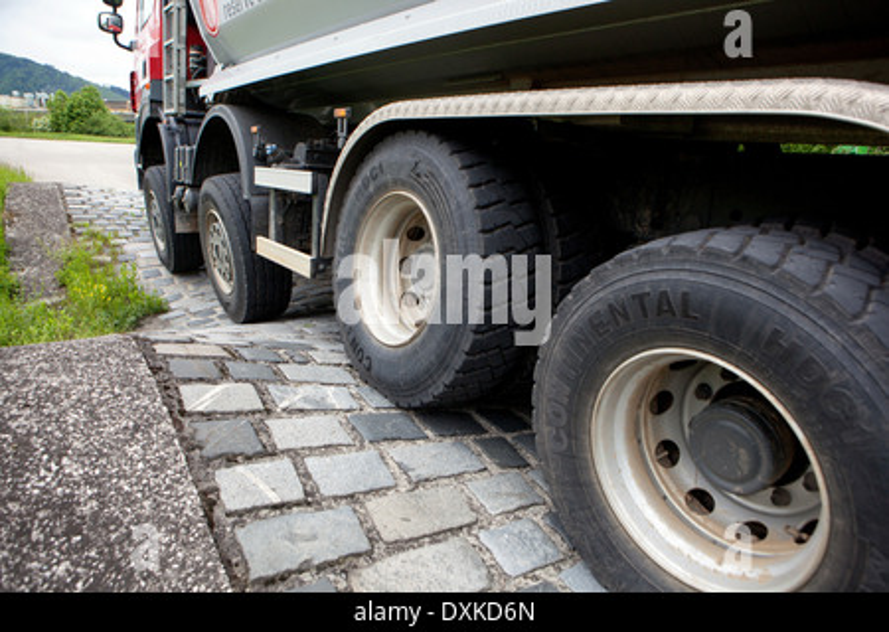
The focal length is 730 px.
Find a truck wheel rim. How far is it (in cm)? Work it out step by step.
Location: (696, 478)
Endpoints: (617, 370), (805, 581)
Size in pixels = √((805 − 617)² + (581 − 370)²) = 283 px
True size ≈ 64.2 cm
Distance = focal length × true size / size in pixels = 730 × 64.2 / 283 = 165.6 cm
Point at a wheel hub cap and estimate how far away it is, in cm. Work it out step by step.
Location: (741, 445)
Endpoints: (692, 419), (787, 471)
Size in pixels = √((787 − 692)² + (471 − 419)²) = 108 px
True size ≈ 23.3 cm
Distance = focal length × true size / size in pixels = 730 × 23.3 / 108 = 157.5 cm
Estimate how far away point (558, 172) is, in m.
2.217
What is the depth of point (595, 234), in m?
2.242
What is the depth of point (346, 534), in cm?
180.0
